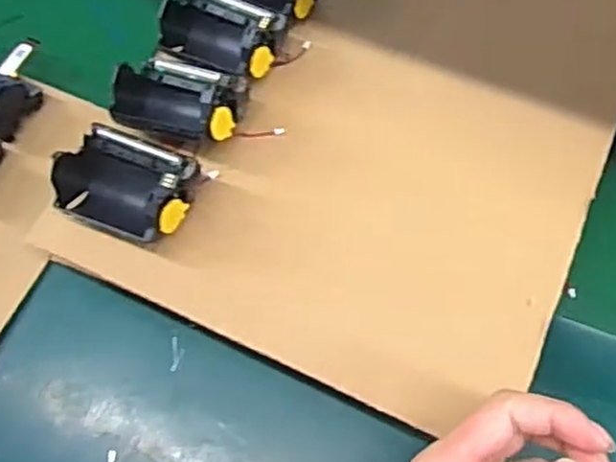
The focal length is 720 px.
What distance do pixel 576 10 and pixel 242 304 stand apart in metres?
0.304

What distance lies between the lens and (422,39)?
0.485 meters

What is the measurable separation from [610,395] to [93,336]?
0.322 meters

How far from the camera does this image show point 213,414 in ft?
1.433

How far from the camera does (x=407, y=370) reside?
40.4cm

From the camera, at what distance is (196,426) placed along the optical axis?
43.6cm

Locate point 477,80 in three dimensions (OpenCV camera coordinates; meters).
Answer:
(0.113, -0.101, 0.470)

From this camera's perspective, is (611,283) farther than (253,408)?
Yes

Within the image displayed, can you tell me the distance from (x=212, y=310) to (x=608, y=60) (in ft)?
1.016

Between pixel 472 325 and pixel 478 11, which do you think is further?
pixel 478 11

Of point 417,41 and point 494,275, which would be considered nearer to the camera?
point 494,275

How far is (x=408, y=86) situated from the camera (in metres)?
0.471

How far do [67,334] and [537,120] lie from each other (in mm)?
327

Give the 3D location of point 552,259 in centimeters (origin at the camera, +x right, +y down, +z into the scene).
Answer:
(14.6, 1.7, 42.1)

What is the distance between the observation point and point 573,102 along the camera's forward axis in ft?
1.510

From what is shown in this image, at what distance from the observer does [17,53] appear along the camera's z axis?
51.8cm

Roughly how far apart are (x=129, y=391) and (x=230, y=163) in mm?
151

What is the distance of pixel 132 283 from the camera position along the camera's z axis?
1.349ft

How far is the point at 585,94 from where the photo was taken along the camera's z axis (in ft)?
1.518

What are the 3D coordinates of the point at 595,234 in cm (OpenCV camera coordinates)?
(20.4, 0.2, 49.9)

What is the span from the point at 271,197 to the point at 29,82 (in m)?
0.195
